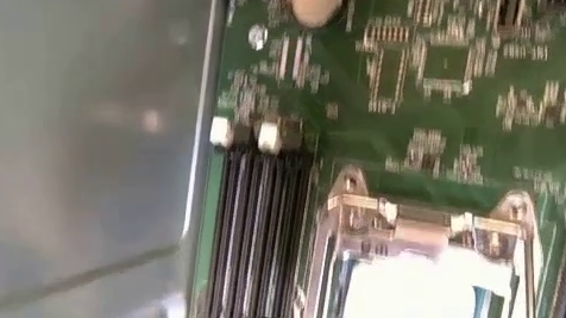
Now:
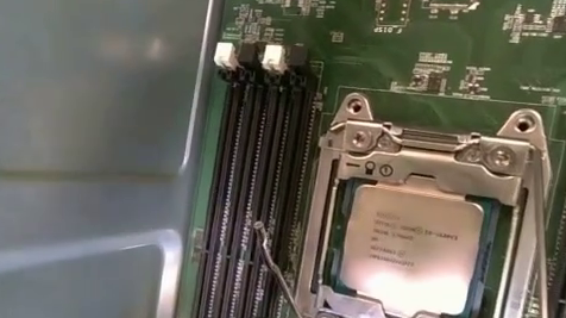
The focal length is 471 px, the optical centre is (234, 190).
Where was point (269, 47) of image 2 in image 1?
[264, 126]
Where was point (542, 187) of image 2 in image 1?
[533, 270]
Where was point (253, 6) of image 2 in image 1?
[248, 73]
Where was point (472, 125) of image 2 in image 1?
[465, 206]
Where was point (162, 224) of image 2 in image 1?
[165, 292]
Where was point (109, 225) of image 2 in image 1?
[114, 310]
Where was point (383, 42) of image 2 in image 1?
[377, 119]
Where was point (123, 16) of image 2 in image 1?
[118, 115]
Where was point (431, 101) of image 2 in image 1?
[425, 182]
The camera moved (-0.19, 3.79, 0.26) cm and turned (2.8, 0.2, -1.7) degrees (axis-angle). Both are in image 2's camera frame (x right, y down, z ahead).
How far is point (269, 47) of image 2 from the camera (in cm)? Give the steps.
In image 1: (264, 126)
Lens distortion: small
Without the rotation = (264, 126) rotated by (-2.8, -0.2, 1.7) degrees = (264, 150)
Shift in y = 150 − 47 = 103 px
Pixels from centre = 150 − 190 = -40 px
Depth = (focal length × move down − pixels from centre × move ahead) ÷ shift = (471 × 3.79 − (-40) × 0.26) ÷ 103 = (1785.09 − (-10.4)) ÷ 103 = 1795.49 ÷ 103 = 17.4 cm
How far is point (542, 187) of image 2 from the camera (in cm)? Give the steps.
In image 1: (533, 270)
Lens distortion: small
Without the rotation = (533, 270) rotated by (-2.8, -0.2, 1.7) degrees = (531, 303)
Shift in y = 303 − 187 = 116 px
Pixels from centre = 303 − 190 = 113 px
Depth = (focal length × move down − pixels from centre × move ahead) ÷ shift = (471 × 3.79 − 113 × 0.26) ÷ 116 = (1785.09 − 29.38) ÷ 116 = 1755.71 ÷ 116 = 15.1 cm
